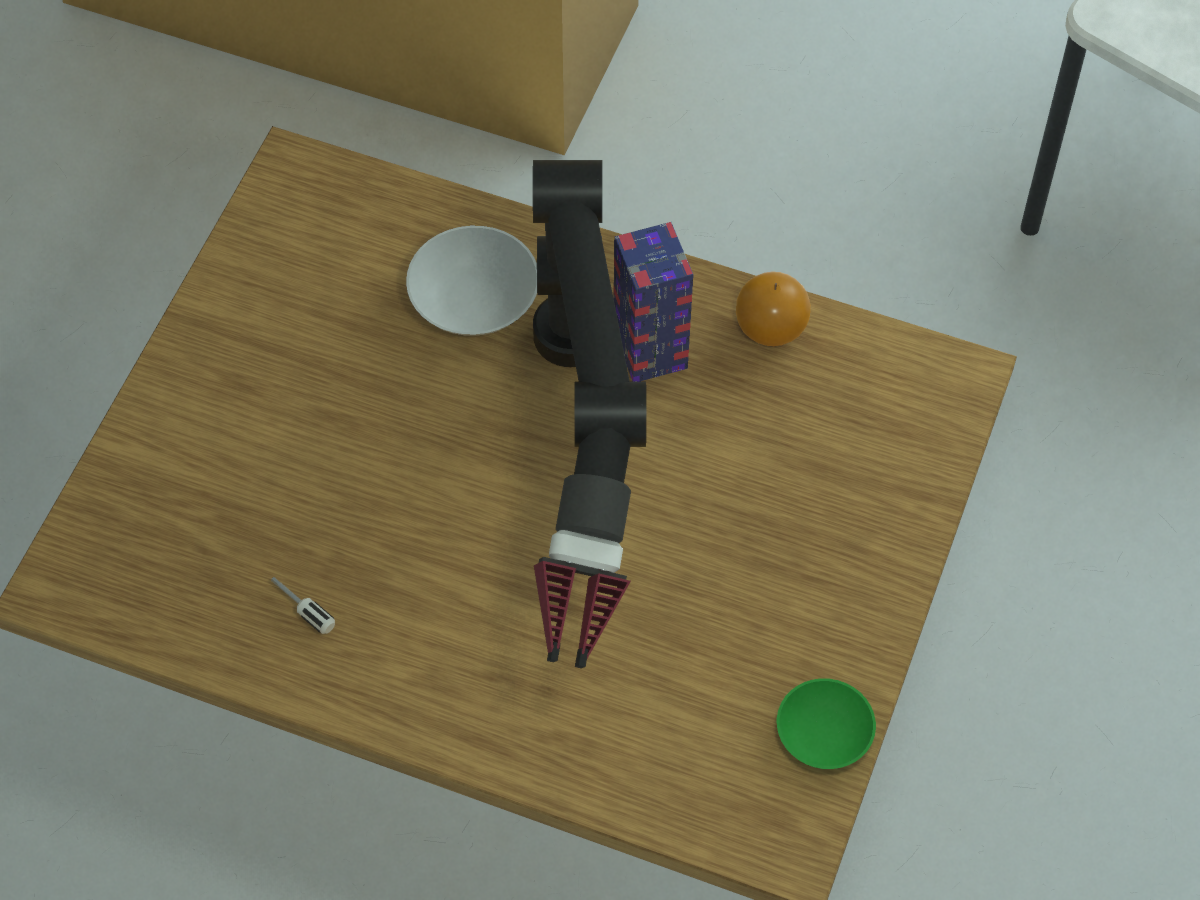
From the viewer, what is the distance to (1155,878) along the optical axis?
10.005 ft

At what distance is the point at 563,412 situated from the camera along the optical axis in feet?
8.785

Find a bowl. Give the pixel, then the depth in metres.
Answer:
(472, 280), 2.766 metres

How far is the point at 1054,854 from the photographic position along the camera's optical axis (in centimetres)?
306.6

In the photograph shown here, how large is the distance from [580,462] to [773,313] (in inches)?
16.68

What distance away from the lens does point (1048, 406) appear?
11.210ft

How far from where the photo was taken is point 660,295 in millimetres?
2566

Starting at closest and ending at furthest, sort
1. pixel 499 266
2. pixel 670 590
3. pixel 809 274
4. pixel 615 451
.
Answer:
pixel 615 451
pixel 670 590
pixel 499 266
pixel 809 274

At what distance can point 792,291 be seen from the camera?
2673 mm

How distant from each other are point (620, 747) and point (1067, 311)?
132.7 centimetres

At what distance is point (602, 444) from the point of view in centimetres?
232.8

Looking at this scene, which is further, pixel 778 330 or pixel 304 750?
pixel 304 750

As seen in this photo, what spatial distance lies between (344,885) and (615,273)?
36.08 inches

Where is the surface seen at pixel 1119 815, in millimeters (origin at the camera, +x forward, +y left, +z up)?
(3094, -667, -470)

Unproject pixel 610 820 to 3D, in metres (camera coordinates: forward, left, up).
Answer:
(2.426, -0.011, -0.373)

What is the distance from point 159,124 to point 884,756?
1.479 metres

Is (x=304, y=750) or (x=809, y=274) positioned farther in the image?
(x=809, y=274)

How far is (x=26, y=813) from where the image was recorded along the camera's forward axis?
10.146 ft
